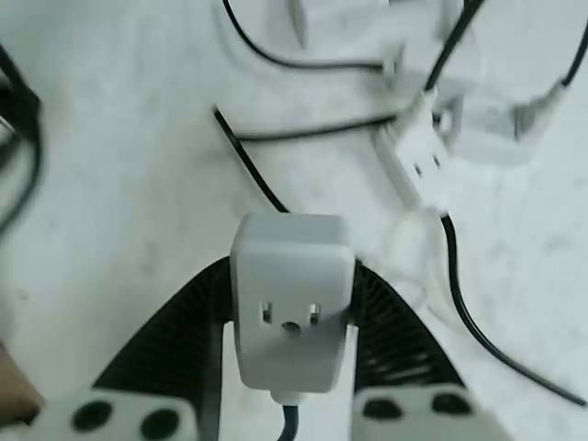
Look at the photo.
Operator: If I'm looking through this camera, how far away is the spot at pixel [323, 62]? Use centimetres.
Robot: 26.3
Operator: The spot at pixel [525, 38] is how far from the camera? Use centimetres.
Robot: 26.8
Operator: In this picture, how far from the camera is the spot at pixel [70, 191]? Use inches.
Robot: 9.5
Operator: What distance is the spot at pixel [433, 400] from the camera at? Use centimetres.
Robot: 7.9
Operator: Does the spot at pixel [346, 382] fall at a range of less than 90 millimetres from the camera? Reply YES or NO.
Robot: NO
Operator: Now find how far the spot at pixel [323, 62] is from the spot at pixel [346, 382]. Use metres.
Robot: 0.191
